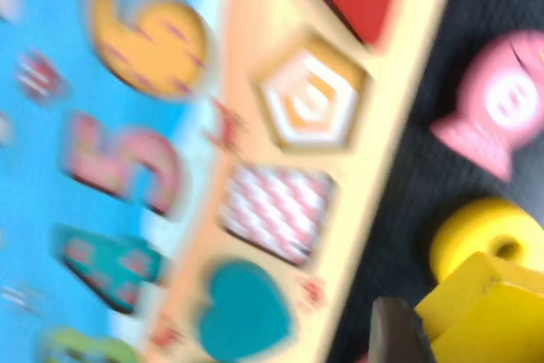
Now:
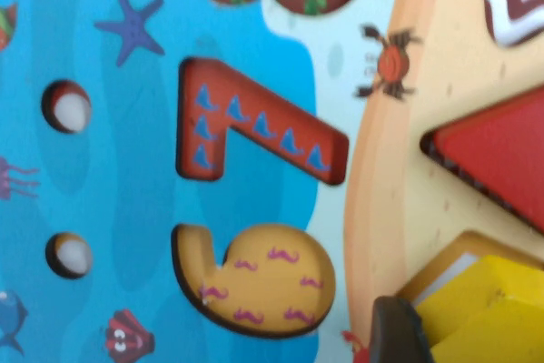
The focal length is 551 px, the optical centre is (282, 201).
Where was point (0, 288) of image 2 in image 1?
out of view
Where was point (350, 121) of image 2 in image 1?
out of view
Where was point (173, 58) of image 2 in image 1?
out of view
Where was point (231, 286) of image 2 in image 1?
[132, 51]
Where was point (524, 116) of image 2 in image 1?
out of view
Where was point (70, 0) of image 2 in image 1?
out of view
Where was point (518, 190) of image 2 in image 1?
out of view
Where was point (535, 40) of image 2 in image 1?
out of view
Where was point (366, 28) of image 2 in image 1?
out of view
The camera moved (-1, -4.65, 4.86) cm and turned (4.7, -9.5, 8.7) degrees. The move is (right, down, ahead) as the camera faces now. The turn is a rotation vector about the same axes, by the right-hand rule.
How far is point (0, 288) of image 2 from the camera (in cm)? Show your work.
In image 1: out of view, so can't triangulate
Estimated depth ≈ 13.7 cm
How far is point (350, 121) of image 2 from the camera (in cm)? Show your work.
In image 1: out of view, so can't triangulate
Estimated depth ≈ 11.4 cm
